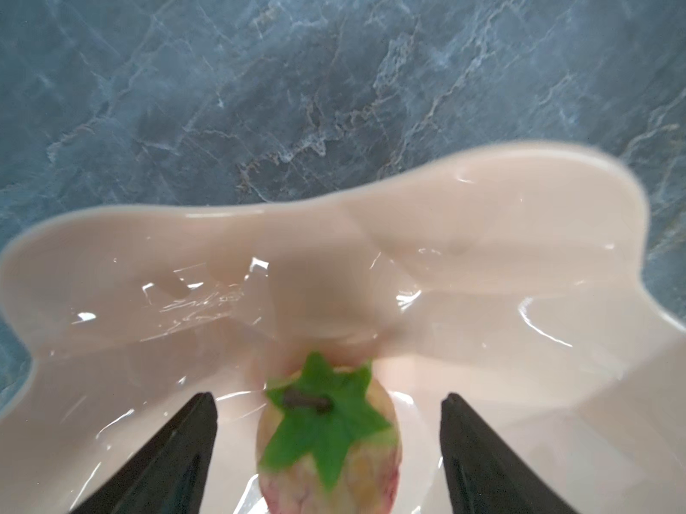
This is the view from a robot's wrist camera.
From where this photo was taken, how far away is pixel 120,34? No need to be exact.

4in

I want to know how far pixel 112,56 is from the camera. No need to be exact.

4in

So how far away from us is pixel 94,168 in this picture? No need to be exact.

4in

Distance from pixel 112,56 to pixel 627,115? No need to be exact.

8in

Find the depth of pixel 627,115. No need to be exact.

5in

